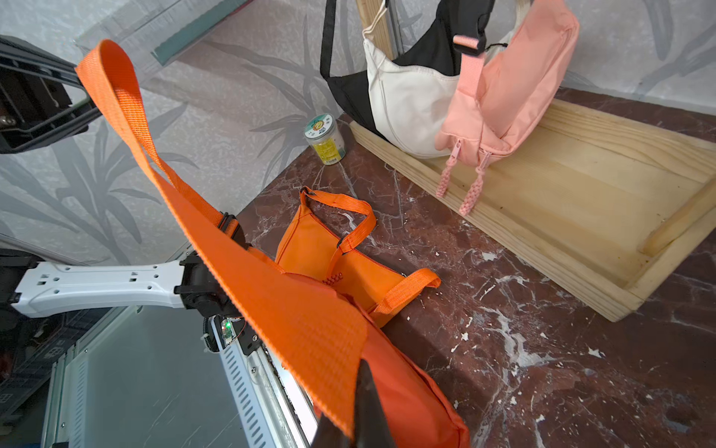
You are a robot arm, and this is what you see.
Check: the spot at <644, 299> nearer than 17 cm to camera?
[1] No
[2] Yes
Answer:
[1]
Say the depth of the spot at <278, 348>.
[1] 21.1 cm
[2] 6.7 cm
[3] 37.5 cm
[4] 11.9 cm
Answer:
[2]
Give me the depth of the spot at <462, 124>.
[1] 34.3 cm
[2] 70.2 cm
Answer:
[1]
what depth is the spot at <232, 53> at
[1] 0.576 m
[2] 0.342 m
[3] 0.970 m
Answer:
[1]
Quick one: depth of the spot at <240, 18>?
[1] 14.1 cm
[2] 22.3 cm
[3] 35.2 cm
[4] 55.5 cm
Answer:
[4]
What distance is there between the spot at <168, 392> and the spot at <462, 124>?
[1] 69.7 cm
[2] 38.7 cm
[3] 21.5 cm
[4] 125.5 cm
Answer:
[1]
